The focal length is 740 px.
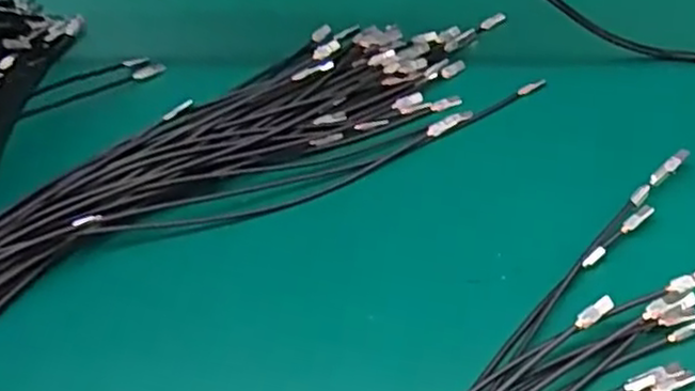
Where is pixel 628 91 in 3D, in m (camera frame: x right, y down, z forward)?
(0.218, -0.081, 0.543)

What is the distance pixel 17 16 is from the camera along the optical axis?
0.748 m

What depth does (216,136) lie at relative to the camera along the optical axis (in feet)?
1.886

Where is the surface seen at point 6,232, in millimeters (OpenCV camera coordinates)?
(-206, 23, 543)

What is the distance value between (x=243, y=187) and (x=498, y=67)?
0.214 m

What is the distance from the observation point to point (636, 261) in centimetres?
42.0

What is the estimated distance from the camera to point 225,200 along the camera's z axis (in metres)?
0.557

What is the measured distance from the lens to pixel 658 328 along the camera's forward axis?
37.5 cm

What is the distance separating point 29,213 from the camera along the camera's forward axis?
55.2cm

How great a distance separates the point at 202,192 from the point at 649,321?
331 mm

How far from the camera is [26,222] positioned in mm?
547

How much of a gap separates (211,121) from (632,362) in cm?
35.2

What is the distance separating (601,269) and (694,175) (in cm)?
9.5

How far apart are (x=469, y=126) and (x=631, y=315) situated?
21.6cm

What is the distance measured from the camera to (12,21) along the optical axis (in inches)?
29.22

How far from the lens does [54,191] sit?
1.841 ft

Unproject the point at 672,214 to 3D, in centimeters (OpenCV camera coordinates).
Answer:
(20.1, 1.2, 42.8)
